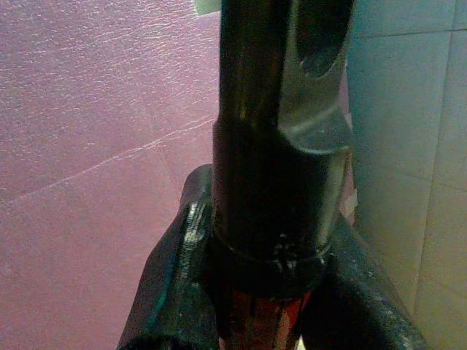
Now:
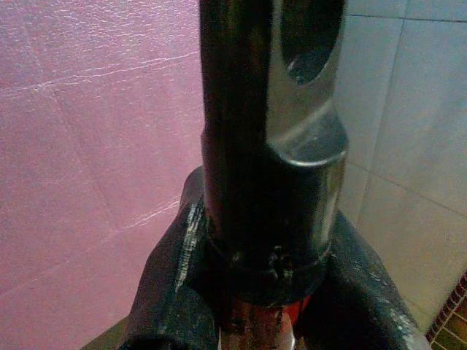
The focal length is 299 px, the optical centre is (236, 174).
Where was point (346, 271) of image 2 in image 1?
on the gripper
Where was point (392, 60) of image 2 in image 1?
[444, 70]
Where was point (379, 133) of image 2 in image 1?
[439, 141]
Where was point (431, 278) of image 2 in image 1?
out of view
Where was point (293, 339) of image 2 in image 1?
moved
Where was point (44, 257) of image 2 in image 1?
hidden
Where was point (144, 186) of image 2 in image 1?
hidden
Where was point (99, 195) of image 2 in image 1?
hidden
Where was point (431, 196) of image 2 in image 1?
out of view
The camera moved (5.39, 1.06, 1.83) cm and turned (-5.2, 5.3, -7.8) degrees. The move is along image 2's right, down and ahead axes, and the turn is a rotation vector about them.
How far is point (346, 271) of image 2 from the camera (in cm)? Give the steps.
Match in image 1: it moves with the camera, so can't triangulate
Depth ≈ 5.9 cm
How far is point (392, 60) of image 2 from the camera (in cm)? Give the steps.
Match in image 1: (444, 70)
Lens distortion: small
With the camera's turn undone = (444, 70) rotated by (5.2, -5.3, 7.8) degrees = (424, 73)
Parallax in x = 424 − 392 = 32 px
Pixels from centre = 424 − 236 = 188 px
Depth = (focal length × move right − pixels from centre × move ahead) ÷ parallax = (299 × 5.39 − 188 × 1.83) ÷ 32 = (1611.61 − 344.04) ÷ 32 = 1267.57 ÷ 32 = 39.6 cm
